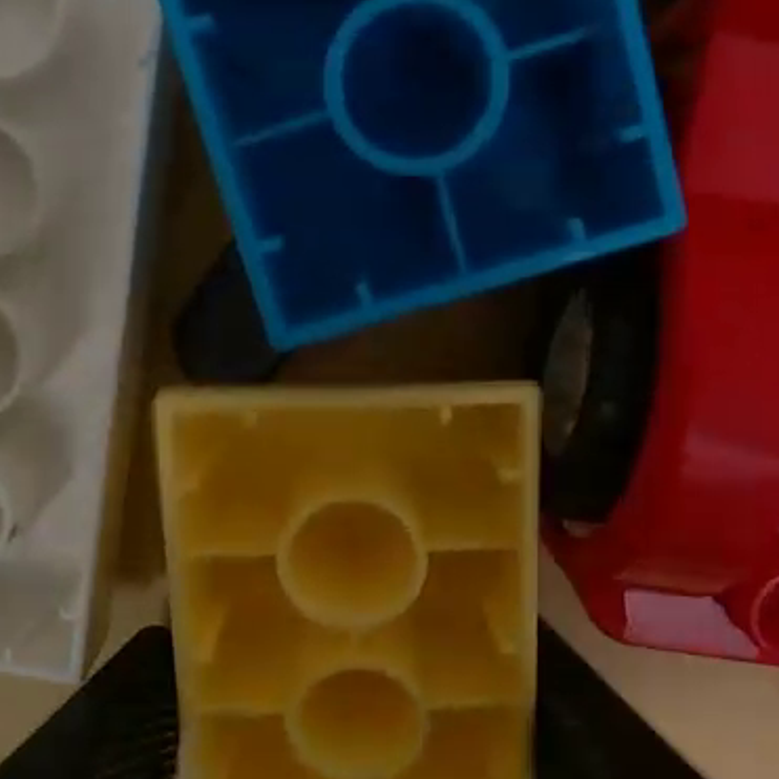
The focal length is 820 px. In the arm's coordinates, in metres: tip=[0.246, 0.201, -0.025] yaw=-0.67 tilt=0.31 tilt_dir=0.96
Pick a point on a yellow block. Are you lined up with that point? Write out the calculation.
Yellow block: at (355, 603)
Spot straight below the gripper: (341, 666)
Error right in the image ~ 0.001 m
Error up in the image ~ 0.018 m
Image right, in the arm's axes = (cos(yaw), sin(yaw)) = (cos(-0.67), sin(-0.67)) = (0.784, -0.621)
Image up, in the arm's axes = (-sin(yaw), cos(yaw)) = (0.621, 0.784)
Move = error right * image right + error up * image up = 0.001 * (0.784, -0.621) + 0.018 * (0.621, 0.784) = (0.012, 0.013) m
Target = tip + move = (0.246, 0.201) + (0.012, 0.013) = (0.258, 0.214) m
Length of the move = sqrt(0.012**2 + 0.013**2) = 0.018 m
Lined up (within 0.02 m)? 0.018 < 0.02, so yes
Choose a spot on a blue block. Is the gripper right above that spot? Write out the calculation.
Blue block: at (414, 78)
Spot straight below the gripper: (341, 666)
Error right in the image ~ 0.006 m
Error up in the image ~ 0.061 m
Image right, in the arm's axes = (cos(yaw), sin(yaw)) = (cos(-0.67), sin(-0.67)) = (0.784, -0.621)
Image up, in the arm's axes = (-sin(yaw), cos(yaw)) = (0.621, 0.784)
Move = error right * image right + error up * image up = 0.006 * (0.784, -0.621) + 0.061 * (0.621, 0.784) = (0.043, 0.044) m
Target = tip + move = (0.246, 0.201) + (0.043, 0.044) = (0.289, 0.245) m
Length of the move = sqrt(0.043**2 + 0.044**2) = 0.062 m
Lined up (within 0.02 m)? 0.062 >= 0.02, so no
